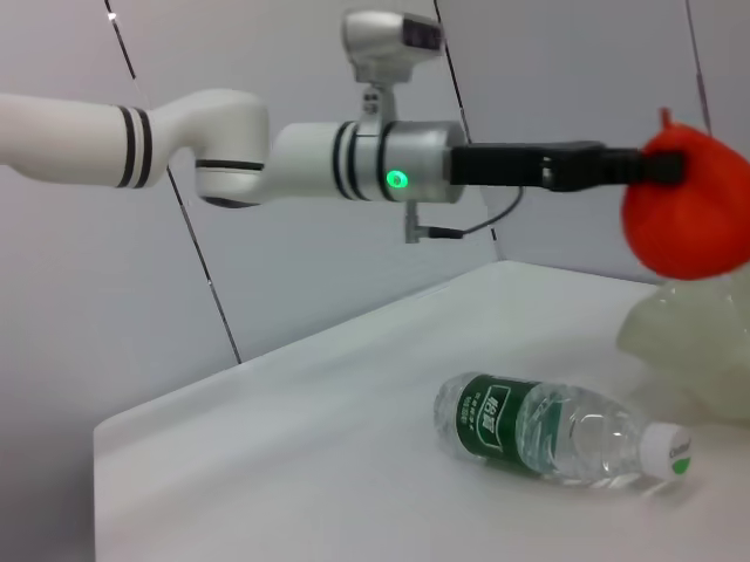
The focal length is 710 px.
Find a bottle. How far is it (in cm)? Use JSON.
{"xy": [564, 432], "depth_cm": 44.8}
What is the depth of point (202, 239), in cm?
91.6
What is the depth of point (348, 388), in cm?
74.7
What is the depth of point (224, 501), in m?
0.585
